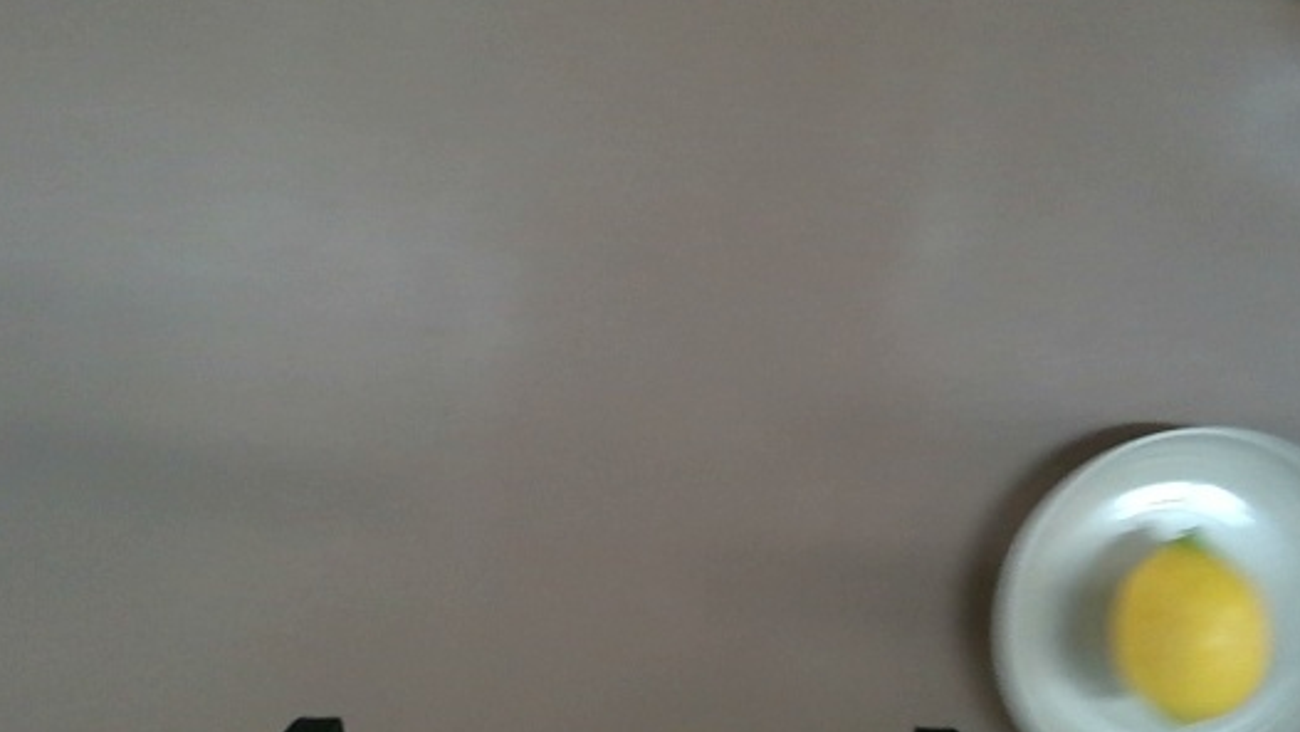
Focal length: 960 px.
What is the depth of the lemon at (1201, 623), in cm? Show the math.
True span ≈ 7.4 cm
Edge pixels: (1134, 691), (1247, 577)
Span in the image = √((1247 - 1134)² + (691 - 577)²) = 161 px
Depth = focal length · true span / span in the image = 960 · 7.4 / 161 = 44.1 cm
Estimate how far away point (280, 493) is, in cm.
48.4
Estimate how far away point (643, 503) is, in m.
0.488
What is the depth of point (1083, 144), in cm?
48.0
